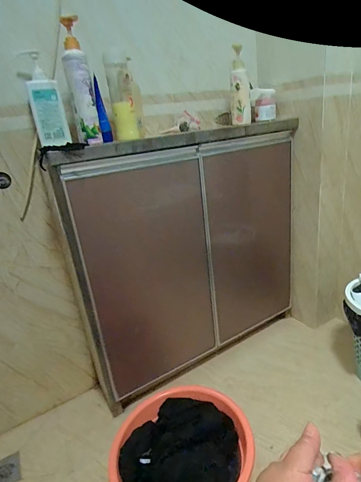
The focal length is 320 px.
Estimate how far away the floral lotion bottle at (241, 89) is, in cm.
96.0
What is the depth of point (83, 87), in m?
0.692
